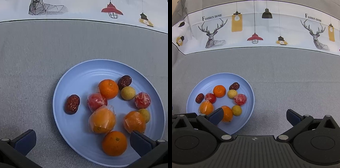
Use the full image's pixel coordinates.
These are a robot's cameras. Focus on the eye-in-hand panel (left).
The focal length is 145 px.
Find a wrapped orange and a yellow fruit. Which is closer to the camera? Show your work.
Wrapped orange: pixel (102, 120), depth ≈ 20.3 cm
Yellow fruit: pixel (145, 115), depth ≈ 23.5 cm
Compare the depths: 20.3 < 23.5
Closer: wrapped orange
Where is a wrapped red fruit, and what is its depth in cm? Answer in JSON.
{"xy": [95, 101], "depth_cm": 22.8}
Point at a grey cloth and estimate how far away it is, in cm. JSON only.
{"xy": [10, 74], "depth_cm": 25.4}
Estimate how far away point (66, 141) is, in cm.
19.1
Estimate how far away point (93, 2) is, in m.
0.419
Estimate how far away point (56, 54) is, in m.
0.301
